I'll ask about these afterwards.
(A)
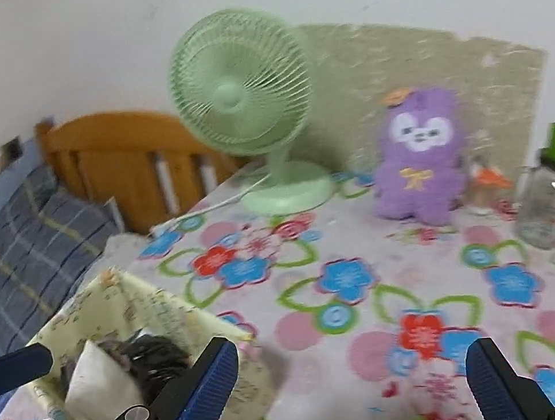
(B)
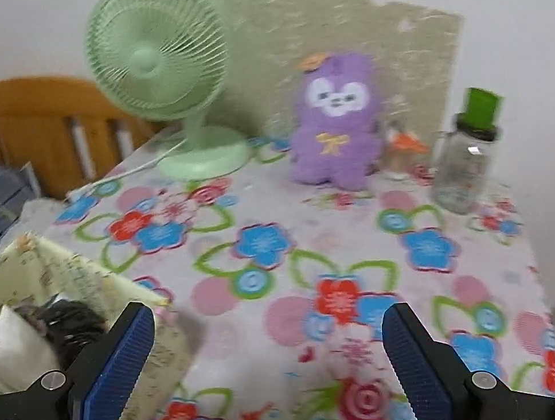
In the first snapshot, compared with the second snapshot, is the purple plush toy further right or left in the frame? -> right
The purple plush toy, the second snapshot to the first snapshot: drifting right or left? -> right
